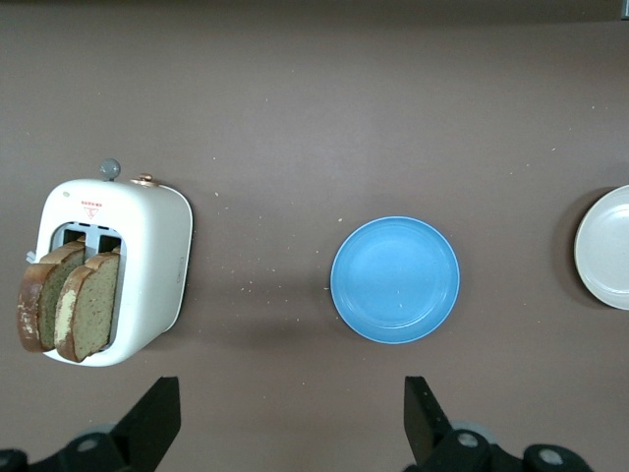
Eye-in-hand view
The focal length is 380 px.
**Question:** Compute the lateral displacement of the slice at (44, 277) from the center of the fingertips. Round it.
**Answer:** Roughly 10 inches left.

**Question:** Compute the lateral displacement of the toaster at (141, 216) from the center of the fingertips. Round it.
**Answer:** Roughly 8 inches left.

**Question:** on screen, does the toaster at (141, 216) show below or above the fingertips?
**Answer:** In the image, the toaster at (141, 216) is above the fingertips.

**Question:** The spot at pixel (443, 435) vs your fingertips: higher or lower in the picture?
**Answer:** The spot at pixel (443, 435) is lower in the picture.

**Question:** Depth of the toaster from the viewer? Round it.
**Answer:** Maybe 17 inches.

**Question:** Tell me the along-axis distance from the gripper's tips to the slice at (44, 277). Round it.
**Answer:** Close to 8 inches.

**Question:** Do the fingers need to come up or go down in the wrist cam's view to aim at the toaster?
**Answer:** Up, in the camera frame.

